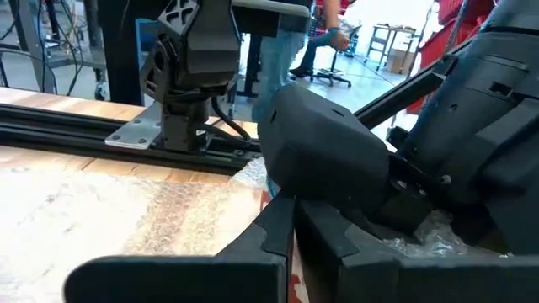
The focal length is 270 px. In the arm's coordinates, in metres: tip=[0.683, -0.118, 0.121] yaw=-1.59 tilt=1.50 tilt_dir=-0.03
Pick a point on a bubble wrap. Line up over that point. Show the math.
Bubble wrap: pixel (79, 215)
Spot straight below the gripper: (297, 201)
Error right in the picture ≈ -0.168 m
Error up in the picture ≈ 0.103 m, ignoring height (the point only appears below the landing spot because of the viewpoint)
Picture right, in the arm's axes = (cos(yaw), sin(yaw)) = (cos(-1.59), sin(-1.59)) = (-0.019, -1.000)
Picture up, in the arm's axes = (-sin(yaw), cos(yaw)) = (1.000, -0.019)
Move = error right · picture right + error up · picture up = -0.168 · (-0.019, -1.000) + 0.103 · (1.000, -0.019) = (0.106, 0.166) m
Goal = tip + move = (0.683, -0.118) + (0.106, 0.166) = (0.789, 0.048) m
Distance to move = √(0.106² + 0.166²) = 0.197 m
Lined up before the move (within 0.02 m)? 0.197 ≥ 0.02, so no
